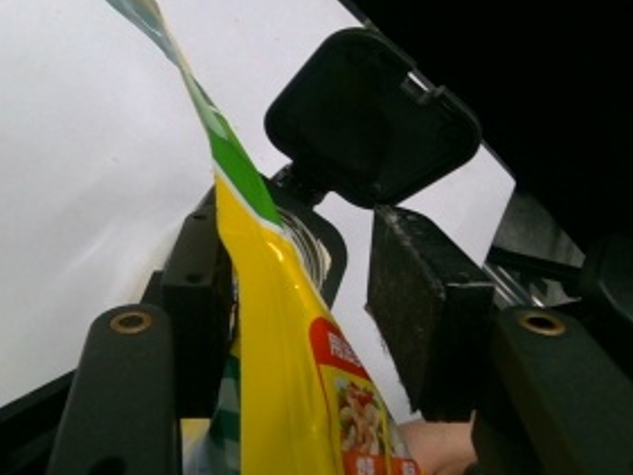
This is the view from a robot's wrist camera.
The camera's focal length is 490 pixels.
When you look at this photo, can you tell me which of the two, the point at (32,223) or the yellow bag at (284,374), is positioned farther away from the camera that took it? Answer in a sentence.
From the camera's viewpoint, the farther of the point at (32,223) and the yellow bag at (284,374) is the point at (32,223).
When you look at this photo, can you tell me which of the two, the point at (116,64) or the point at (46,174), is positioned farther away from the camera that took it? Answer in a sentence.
From the camera's viewpoint, the farther of the point at (116,64) and the point at (46,174) is the point at (116,64).
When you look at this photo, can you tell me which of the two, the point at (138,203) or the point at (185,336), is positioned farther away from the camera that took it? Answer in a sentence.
From the camera's viewpoint, the farther of the point at (138,203) and the point at (185,336) is the point at (138,203).
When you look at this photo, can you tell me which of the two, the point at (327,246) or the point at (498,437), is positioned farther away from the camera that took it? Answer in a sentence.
From the camera's viewpoint, the farther of the point at (327,246) and the point at (498,437) is the point at (327,246).
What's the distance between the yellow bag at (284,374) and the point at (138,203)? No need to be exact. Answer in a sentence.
The vector from the yellow bag at (284,374) to the point at (138,203) has a length of 22 centimetres.
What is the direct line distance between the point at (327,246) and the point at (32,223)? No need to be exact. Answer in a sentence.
The distance of the point at (327,246) from the point at (32,223) is about 15 centimetres.
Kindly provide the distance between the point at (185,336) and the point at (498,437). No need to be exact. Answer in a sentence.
The vector from the point at (185,336) to the point at (498,437) has a length of 5 centimetres.
